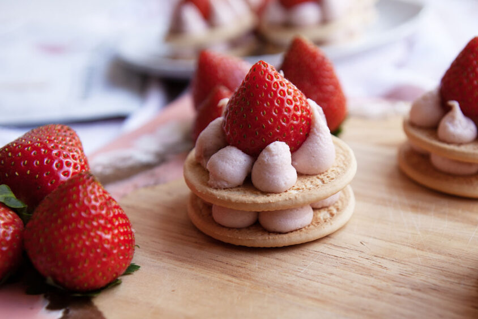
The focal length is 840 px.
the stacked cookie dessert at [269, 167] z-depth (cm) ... 29.8
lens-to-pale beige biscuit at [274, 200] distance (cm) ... 29.8
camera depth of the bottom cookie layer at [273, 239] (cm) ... 31.0
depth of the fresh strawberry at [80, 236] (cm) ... 27.6
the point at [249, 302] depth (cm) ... 28.8
